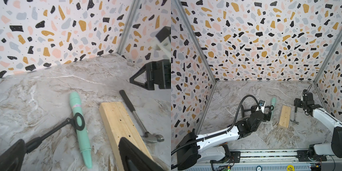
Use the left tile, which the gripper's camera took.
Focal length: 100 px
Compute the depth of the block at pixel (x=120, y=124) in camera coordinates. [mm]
313 mm.
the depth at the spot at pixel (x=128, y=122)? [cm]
That's 32.0 cm.
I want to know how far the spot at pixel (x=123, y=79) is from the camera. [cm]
Roughly 54.7 cm from the viewpoint.
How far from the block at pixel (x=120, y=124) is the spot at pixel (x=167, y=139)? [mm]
That's roughly 166 mm.
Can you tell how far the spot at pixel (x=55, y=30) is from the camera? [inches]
Around 19.5 in.
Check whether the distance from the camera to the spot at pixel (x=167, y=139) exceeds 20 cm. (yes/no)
Yes
